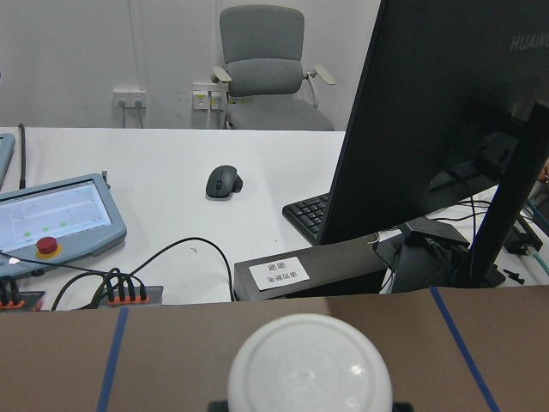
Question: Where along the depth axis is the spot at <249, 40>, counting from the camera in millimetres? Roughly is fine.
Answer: 1979

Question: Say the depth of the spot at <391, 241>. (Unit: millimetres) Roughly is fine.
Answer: 760

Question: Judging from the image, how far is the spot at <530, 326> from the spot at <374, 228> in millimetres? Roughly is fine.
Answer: 229

